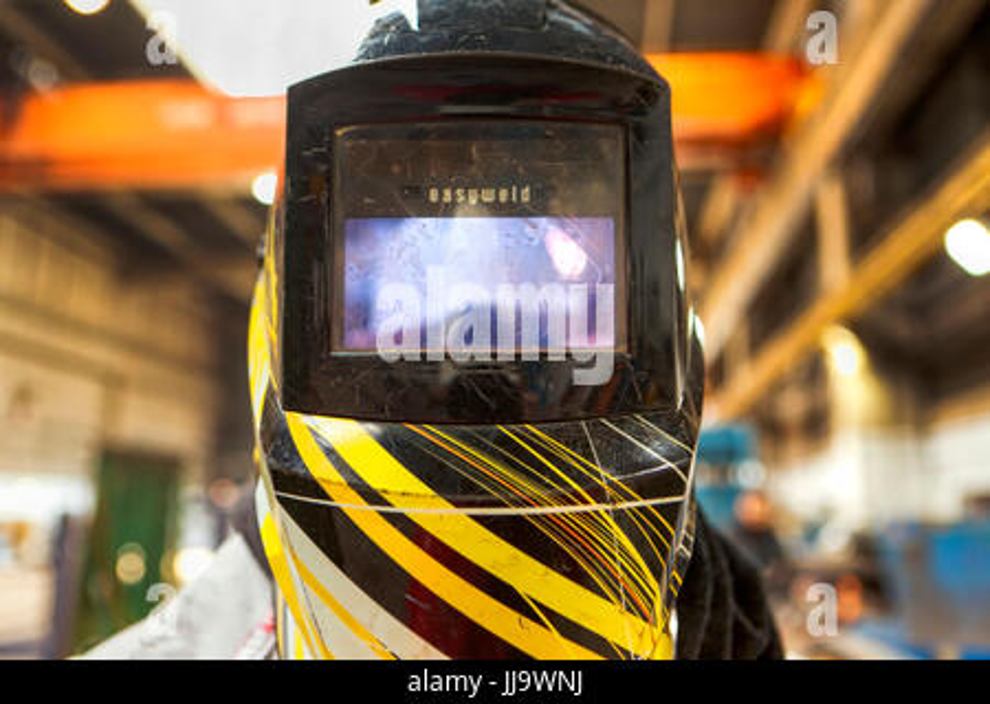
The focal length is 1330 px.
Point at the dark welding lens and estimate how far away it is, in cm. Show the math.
Location: (480, 238)
Edges: (337, 240), (623, 236)
Size in the image = sqrt((623 - 337)^2 + (240 - 236)^2) = 286 px
Real size ≈ 11.0 cm
Distance = focal length * real size / size in the image = 1330 * 11.0 / 286 = 51.2 cm
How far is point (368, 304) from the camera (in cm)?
50.7
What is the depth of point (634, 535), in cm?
49.9
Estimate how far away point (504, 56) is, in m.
0.50
